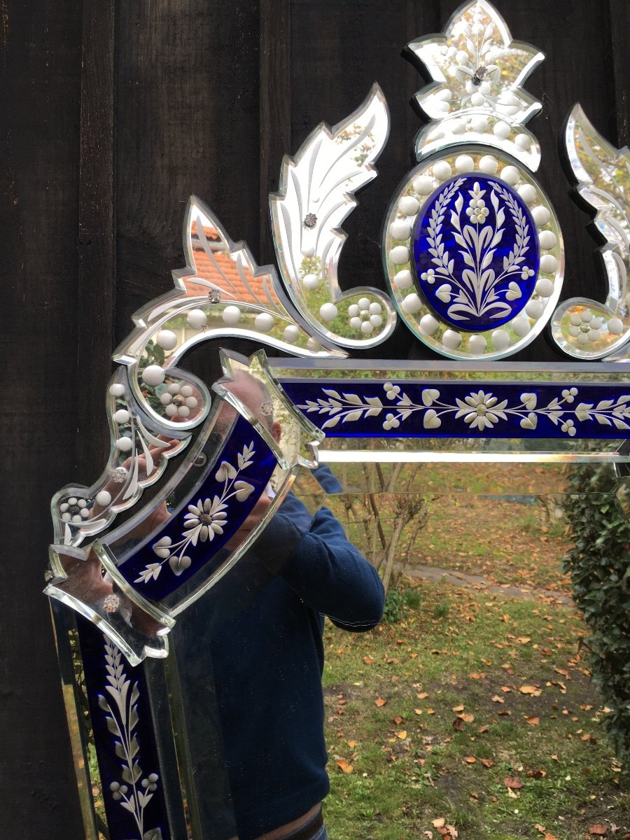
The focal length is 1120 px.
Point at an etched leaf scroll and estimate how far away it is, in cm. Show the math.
Pixel: (323, 221)
Edges: (330, 339), (375, 85)
Apparent span = sqrt((375 - 330)**2 + (339 - 85)**2) = 258 px
Real span ~ 27.0 cm
Distance = focal length * real span / apparent span = 1120 * 27.0 / 258 = 117.2 cm
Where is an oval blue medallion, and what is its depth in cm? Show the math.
Pixel: (475, 253)
Edges: (472, 176), (480, 330)
Apparent span = sqrt((480 - 472)**2 + (330 - 176)**2) = 154 px
Real span ~ 16.2 cm
Distance = focal length * real span / apparent span = 1120 * 16.2 / 154 = 117.8 cm
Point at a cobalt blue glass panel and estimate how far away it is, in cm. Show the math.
Pixel: (205, 517)
Edges: (143, 595), (264, 442)
Apparent span = sqrt((264 - 143)**2 + (595 - 442)**2) = 195 px
Real span ~ 19.4 cm
Distance = focal length * real span / apparent span = 1120 * 19.4 / 195 = 111.4 cm
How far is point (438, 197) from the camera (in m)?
1.17
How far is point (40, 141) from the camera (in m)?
1.31
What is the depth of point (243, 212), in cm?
131.5
